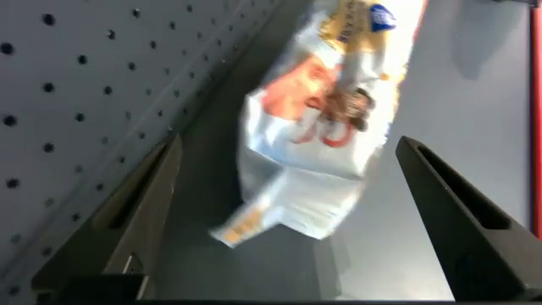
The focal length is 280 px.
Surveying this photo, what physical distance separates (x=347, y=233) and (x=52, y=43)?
227 mm

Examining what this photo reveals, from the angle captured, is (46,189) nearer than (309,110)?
No

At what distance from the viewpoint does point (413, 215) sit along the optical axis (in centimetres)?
20.4

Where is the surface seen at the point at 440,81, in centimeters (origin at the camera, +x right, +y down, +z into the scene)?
(16.5, -7.2, 27.0)

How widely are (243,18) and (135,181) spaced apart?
29.2cm

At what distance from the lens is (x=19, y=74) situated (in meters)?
0.16

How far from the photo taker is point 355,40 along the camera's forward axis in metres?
0.16

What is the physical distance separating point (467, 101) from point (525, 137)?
52mm

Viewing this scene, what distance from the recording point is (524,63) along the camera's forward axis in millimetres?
269

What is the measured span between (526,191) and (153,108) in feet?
0.98

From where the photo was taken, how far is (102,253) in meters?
0.07

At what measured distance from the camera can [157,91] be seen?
24.6 cm

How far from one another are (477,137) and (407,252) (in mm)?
119

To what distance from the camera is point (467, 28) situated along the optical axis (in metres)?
0.31

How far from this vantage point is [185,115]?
28.2 cm

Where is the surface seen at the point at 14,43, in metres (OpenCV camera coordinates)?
(-0.139, -0.061, 0.153)

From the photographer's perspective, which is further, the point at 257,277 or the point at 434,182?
the point at 257,277

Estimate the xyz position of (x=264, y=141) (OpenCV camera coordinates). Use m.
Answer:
(-0.003, -0.007, 0.132)

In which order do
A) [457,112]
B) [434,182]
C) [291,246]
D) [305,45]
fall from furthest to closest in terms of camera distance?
1. [457,112]
2. [291,246]
3. [305,45]
4. [434,182]

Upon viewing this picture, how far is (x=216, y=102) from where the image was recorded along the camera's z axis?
30.1 centimetres

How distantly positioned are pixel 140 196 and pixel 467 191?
0.354 feet

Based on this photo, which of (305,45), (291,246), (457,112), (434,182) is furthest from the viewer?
(457,112)

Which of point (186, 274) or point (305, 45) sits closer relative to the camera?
point (305, 45)
